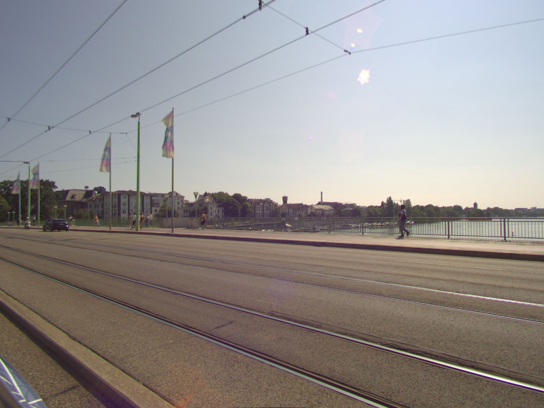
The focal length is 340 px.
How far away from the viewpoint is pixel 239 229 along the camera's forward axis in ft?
94.8

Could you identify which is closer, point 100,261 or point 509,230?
point 100,261

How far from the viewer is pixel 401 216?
18.7 meters

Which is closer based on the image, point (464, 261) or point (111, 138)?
point (464, 261)

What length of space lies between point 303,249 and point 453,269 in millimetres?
7054

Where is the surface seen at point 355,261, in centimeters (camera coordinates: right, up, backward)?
(263, -177, -1062)

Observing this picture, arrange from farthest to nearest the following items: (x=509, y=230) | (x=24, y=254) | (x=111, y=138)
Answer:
(x=111, y=138) → (x=509, y=230) → (x=24, y=254)

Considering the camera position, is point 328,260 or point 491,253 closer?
point 328,260

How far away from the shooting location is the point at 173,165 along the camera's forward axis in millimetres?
27640

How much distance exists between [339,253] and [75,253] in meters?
10.2

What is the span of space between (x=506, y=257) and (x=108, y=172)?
115 ft

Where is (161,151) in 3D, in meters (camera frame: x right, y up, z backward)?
(-8.62, 4.02, -26.66)

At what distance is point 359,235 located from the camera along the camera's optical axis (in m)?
20.9

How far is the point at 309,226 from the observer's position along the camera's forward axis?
24.0 metres

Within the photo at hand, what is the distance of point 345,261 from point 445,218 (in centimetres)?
994

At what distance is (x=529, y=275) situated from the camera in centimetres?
806

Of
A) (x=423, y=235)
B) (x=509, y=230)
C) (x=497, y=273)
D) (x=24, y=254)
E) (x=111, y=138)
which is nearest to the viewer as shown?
(x=497, y=273)

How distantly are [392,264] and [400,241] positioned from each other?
690 cm

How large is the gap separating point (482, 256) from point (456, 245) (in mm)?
1949

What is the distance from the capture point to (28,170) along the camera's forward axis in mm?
57751

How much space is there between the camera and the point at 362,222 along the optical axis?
69.2 ft

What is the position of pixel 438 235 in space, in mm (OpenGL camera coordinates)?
(8950, -1664, -18130)

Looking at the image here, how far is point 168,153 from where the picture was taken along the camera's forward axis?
27.4 metres
